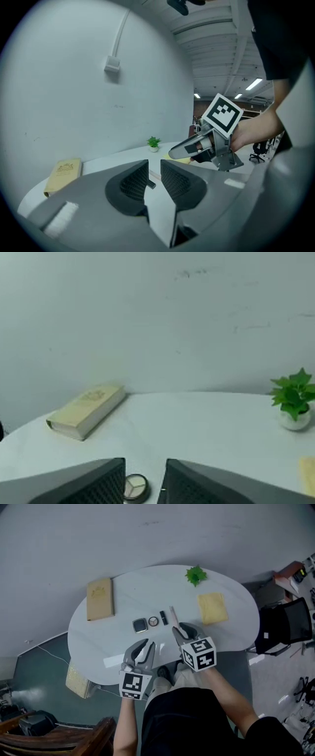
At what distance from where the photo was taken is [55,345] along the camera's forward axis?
2.000 ft

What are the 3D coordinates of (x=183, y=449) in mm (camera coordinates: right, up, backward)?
(50, -137, -321)

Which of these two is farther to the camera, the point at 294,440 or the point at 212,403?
the point at 212,403

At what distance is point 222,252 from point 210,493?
0.452 metres

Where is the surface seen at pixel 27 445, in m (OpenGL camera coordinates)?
(-0.390, -0.204, -0.426)

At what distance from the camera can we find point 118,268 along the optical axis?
1.386 feet

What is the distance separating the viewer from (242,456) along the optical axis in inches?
10.67

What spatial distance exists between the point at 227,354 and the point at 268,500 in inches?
16.43

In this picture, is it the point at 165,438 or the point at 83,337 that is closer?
the point at 165,438

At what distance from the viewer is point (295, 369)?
0.392 m

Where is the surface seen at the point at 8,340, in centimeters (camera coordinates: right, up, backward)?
(-75.3, 19.3, -70.6)

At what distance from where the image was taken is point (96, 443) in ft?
1.276

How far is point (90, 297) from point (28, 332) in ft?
1.267

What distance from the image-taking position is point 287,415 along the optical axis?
0.272 m

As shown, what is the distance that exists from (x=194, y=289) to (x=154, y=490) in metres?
0.432

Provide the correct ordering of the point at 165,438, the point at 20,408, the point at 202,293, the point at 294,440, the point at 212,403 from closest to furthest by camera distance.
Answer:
the point at 294,440 → the point at 165,438 → the point at 202,293 → the point at 212,403 → the point at 20,408

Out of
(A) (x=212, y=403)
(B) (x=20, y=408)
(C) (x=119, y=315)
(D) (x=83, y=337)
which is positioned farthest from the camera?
(B) (x=20, y=408)

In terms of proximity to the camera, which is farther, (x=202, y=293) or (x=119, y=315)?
(x=119, y=315)

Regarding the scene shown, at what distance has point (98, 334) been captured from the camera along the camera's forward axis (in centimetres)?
53.2

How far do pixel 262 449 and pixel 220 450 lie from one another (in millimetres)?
74

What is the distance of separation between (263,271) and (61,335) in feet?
2.144

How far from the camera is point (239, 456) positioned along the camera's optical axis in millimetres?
272

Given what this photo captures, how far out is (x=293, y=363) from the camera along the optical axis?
1.277 ft
